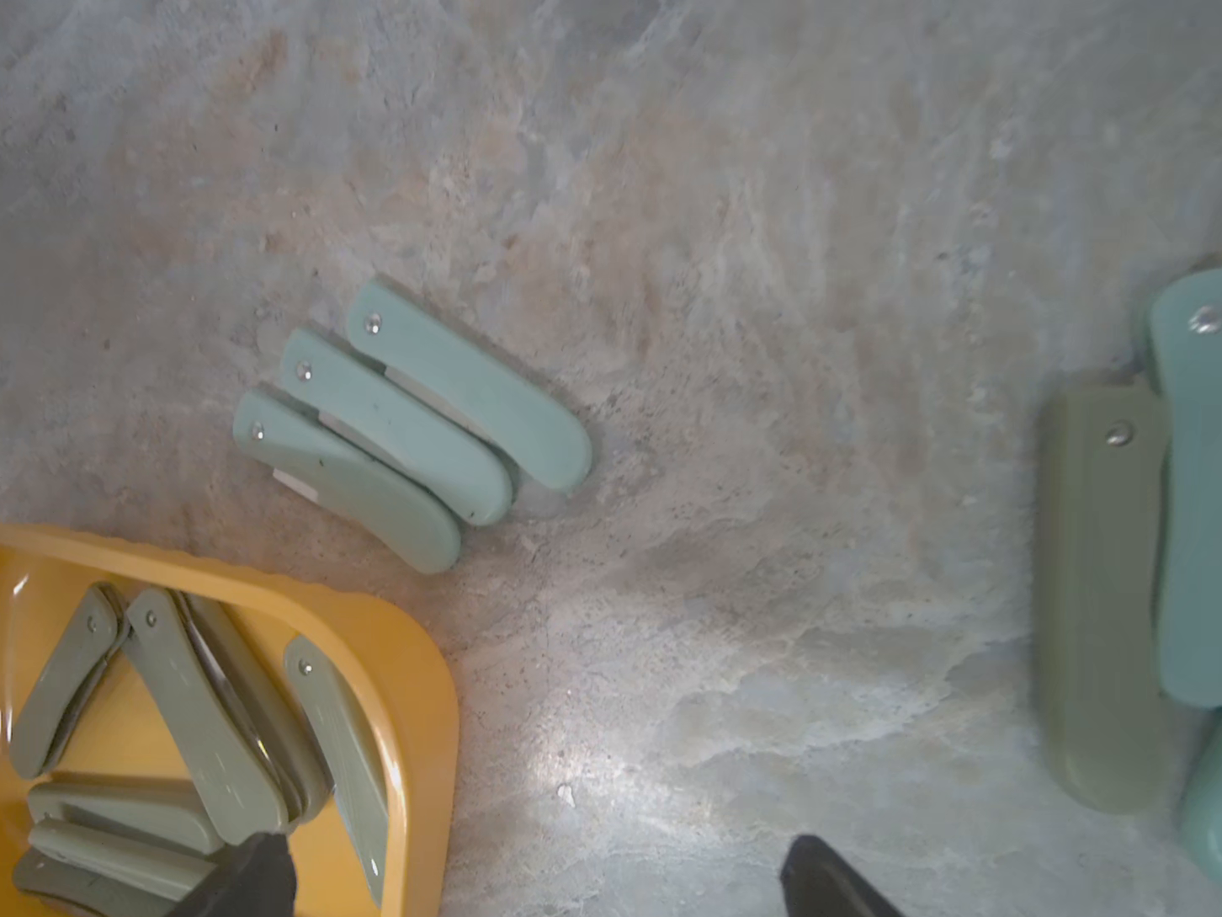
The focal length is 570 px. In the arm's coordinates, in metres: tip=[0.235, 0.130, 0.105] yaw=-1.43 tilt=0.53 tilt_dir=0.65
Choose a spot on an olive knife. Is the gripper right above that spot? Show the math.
Olive knife: pixel (1103, 594)
Going straight down, the gripper lands at: (615, 692)
Offset right in the picture ~ 0.122 m
Offset up in the picture ~ 0.037 m
Picture right, in the arm's axes = (cos(yaw), sin(yaw)) = (cos(-1.43), sin(-1.43)) = (0.140, -0.990)
Picture up, in the arm's axes = (-sin(yaw), cos(yaw)) = (0.990, 0.140)
Move = offset right * picture right + offset up * picture up = 0.122 * (0.140, -0.990) + 0.037 * (0.990, 0.140) = (0.054, -0.116) m
Target = tip + move = (0.235, 0.130) + (0.054, -0.116) = (0.289, 0.014) m
Distance to move = sqrt(0.054**2 + (-0.116)**2) = 0.128 m
Lined up (within 0.02 m)? 0.128 >= 0.02, so no
